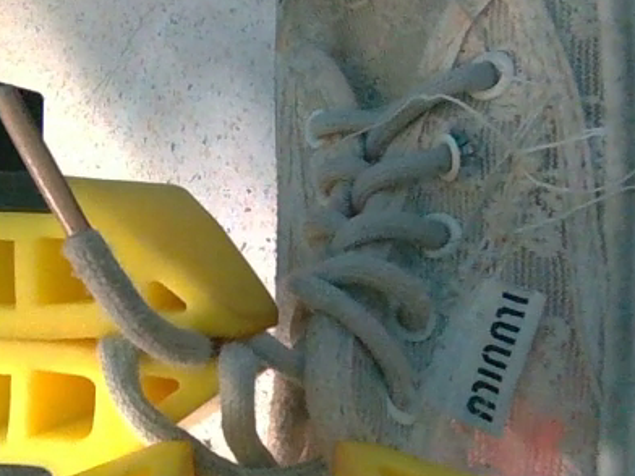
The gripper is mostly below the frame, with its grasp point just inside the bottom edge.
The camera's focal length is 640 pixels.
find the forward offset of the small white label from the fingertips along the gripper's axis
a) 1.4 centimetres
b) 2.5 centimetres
b)

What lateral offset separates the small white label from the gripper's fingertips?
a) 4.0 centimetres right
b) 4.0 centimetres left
a)

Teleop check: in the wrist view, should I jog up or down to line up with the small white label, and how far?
0.4 centimetres up

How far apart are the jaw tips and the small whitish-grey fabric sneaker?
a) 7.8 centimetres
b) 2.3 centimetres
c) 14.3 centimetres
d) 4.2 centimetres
a)

